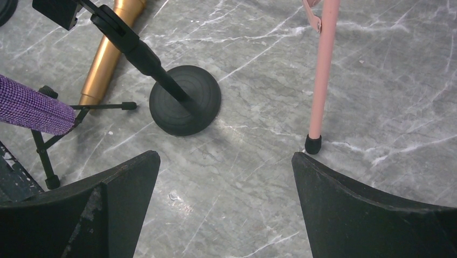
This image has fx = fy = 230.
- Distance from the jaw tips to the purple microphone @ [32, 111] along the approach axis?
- Approximately 73 mm.
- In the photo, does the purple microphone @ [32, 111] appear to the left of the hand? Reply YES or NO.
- YES.
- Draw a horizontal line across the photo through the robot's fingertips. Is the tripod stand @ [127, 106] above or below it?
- Above.
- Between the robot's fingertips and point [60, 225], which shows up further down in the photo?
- Point [60, 225].
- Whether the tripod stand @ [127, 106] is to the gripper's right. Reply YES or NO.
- NO.
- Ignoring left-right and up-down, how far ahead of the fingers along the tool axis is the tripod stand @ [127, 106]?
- Approximately 176 mm.
